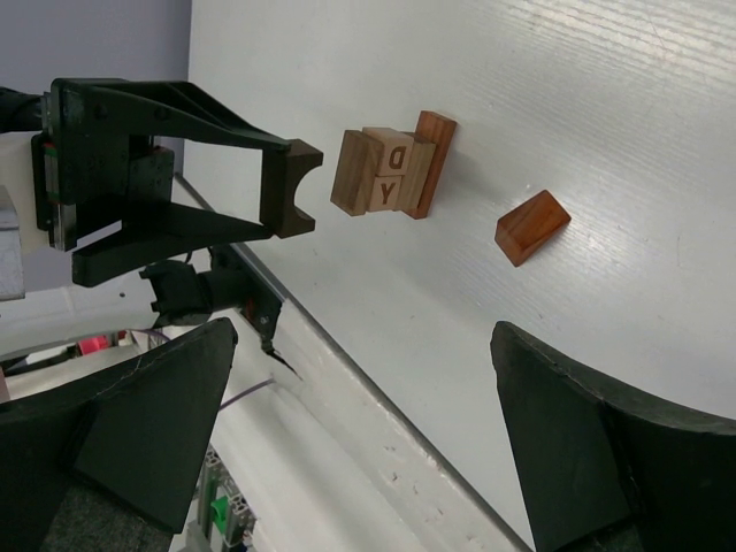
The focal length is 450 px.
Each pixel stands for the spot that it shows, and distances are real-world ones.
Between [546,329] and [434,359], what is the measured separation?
0.127 metres

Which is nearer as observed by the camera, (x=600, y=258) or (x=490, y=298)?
(x=600, y=258)

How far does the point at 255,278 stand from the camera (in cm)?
65.3

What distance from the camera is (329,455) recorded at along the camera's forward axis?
0.624 m

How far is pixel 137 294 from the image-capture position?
1.819ft

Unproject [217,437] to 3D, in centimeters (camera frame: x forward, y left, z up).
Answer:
(93.2, 33.1, -34.1)

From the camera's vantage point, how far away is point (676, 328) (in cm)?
28.3

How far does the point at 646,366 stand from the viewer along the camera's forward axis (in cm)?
30.0

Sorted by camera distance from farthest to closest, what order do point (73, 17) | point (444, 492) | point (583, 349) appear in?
point (73, 17) → point (444, 492) → point (583, 349)

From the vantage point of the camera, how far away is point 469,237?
0.384m

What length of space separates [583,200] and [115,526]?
12.28 inches

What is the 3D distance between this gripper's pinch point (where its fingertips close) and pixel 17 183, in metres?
0.185

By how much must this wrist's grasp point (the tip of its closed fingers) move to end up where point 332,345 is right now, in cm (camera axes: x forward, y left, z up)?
(41.3, 5.0, -7.1)

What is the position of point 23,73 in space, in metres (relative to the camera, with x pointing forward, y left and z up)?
(0.615, 0.487, 0.276)

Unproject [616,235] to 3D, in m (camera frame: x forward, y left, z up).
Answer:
(0.298, -0.159, 0.025)

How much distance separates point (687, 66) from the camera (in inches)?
9.99

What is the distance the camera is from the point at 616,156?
28.9cm

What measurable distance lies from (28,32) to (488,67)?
62.8cm

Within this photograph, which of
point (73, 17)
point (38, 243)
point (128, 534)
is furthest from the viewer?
point (73, 17)

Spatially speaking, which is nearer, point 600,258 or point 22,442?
point 22,442

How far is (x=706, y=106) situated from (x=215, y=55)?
60.5 cm

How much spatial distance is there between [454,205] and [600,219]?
122mm

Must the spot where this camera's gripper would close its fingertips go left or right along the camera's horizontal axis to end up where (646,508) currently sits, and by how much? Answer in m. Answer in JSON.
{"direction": "right", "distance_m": 0.044}

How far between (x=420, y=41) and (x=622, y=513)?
0.391 m

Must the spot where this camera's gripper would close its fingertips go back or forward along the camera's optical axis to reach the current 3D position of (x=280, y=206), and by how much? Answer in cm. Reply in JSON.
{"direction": "forward", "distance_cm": 15.0}

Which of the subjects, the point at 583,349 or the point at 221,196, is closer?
the point at 583,349

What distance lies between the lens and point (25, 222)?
221mm
